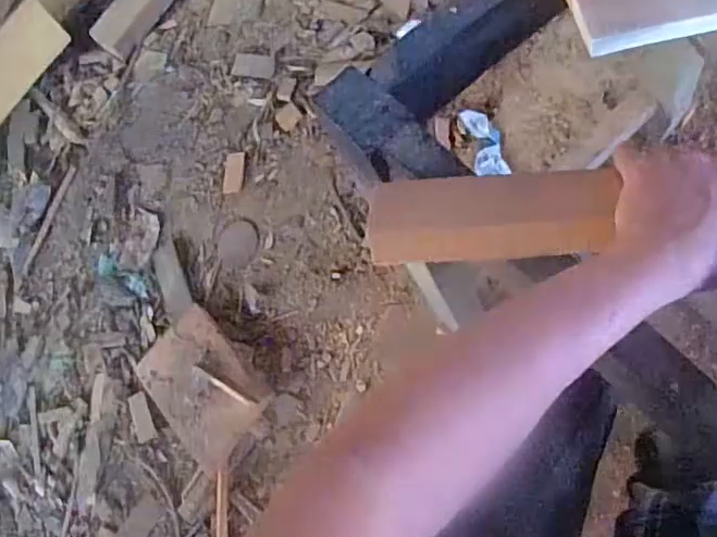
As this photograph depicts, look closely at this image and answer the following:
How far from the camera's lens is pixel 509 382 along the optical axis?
300 millimetres

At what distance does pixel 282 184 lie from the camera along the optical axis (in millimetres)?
1326

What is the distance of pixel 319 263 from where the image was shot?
4.076 feet

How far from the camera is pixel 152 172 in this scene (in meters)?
1.430

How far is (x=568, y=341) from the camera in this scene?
31.4 centimetres

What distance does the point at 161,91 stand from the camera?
1.514 meters

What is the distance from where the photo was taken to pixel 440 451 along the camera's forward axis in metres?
0.278

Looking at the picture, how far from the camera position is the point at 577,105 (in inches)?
46.09
